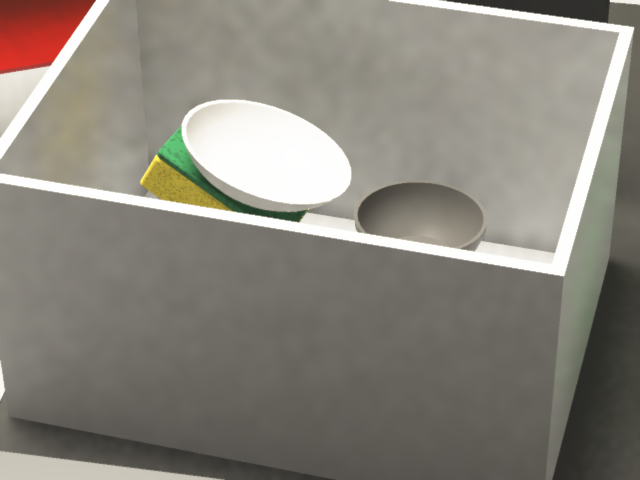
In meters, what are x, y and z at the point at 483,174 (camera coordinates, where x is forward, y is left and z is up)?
(1.561, -0.130, 0.052)

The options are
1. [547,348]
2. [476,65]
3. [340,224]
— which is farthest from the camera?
[340,224]

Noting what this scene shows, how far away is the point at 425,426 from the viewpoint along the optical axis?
133.9 centimetres

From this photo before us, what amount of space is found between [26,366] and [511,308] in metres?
0.372

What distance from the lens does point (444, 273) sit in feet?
4.106

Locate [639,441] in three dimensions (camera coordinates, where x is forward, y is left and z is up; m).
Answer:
(1.423, -0.232, -0.147)

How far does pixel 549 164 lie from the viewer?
153.8 cm

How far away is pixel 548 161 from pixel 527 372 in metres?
0.296

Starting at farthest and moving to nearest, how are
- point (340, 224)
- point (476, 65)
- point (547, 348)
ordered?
point (340, 224) → point (476, 65) → point (547, 348)

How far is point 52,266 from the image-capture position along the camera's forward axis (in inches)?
52.85

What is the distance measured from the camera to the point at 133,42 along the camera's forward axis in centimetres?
156.0

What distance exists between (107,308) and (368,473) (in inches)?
8.59

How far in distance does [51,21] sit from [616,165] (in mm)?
1201

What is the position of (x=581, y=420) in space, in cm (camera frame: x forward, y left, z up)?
(144.0, -19.3, -13.3)

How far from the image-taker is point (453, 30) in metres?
1.486

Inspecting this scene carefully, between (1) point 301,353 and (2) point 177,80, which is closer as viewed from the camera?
(1) point 301,353

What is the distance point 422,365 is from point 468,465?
9.2 centimetres

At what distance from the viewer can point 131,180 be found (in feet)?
5.288

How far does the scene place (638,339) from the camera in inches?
59.47

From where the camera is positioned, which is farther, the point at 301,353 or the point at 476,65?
the point at 476,65

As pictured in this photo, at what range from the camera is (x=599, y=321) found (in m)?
1.527

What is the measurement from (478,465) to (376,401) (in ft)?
0.277
